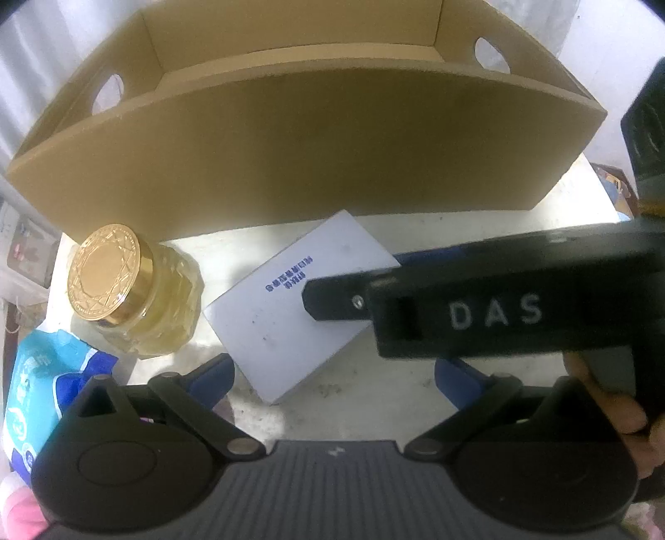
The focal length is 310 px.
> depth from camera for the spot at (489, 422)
~0.069 meters
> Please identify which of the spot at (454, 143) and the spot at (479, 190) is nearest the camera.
the spot at (454, 143)
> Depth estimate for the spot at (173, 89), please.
~0.093 meters
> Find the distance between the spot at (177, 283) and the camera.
~0.152 meters
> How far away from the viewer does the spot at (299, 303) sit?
~0.141 meters
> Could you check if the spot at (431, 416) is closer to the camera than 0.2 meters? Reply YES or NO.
YES
